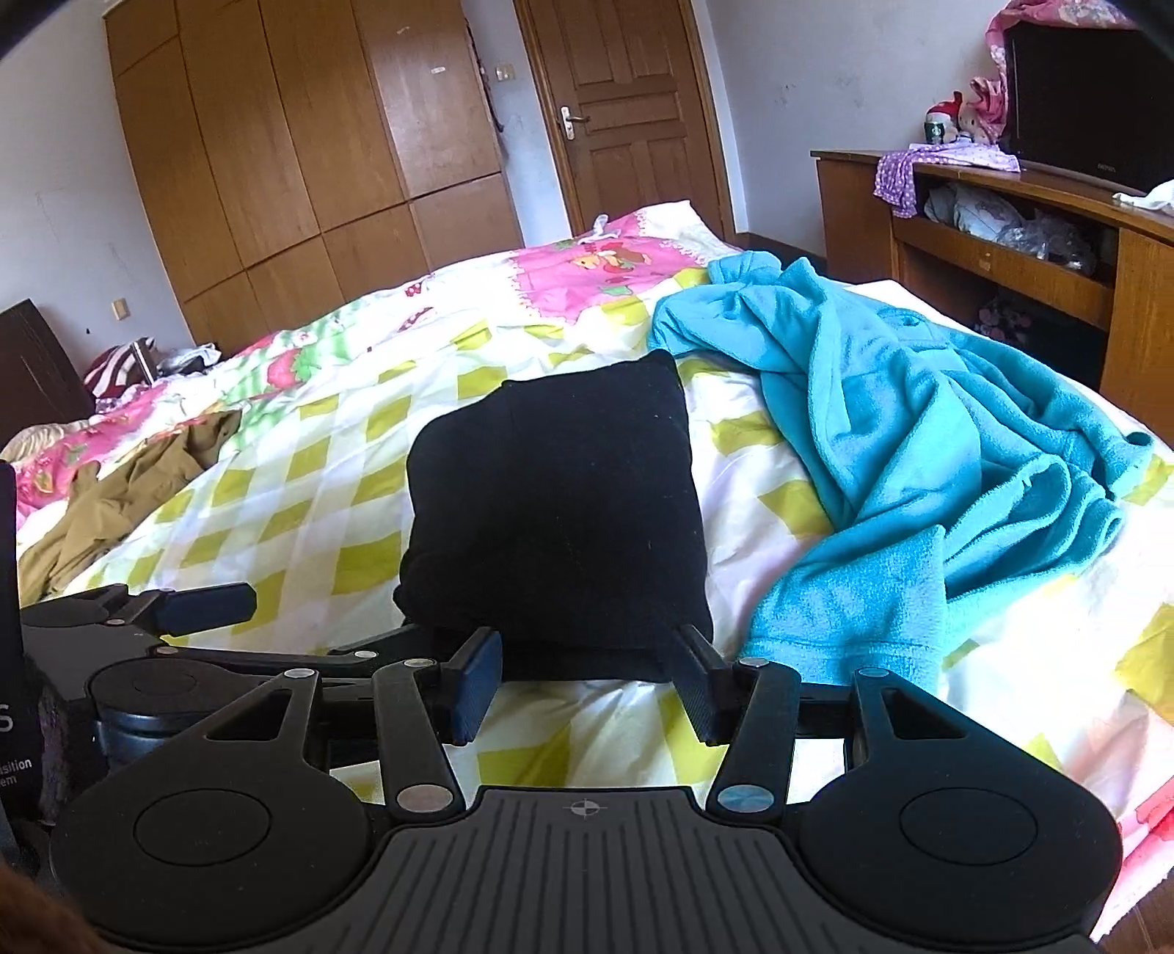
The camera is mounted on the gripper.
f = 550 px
width (the black garment at (x=556, y=531)): 163 millimetres.
range the black garment at (x=556, y=531) to the turquoise garment at (x=968, y=478): 229 millimetres.
the black garment at (x=556, y=531) distance to camera: 272 millimetres.
camera proximity the turquoise garment at (x=968, y=478) vs the wardrobe at (x=315, y=157): The turquoise garment.
the brown garment at (x=128, y=505) to the wardrobe at (x=315, y=157) straight line: 1949 millimetres.
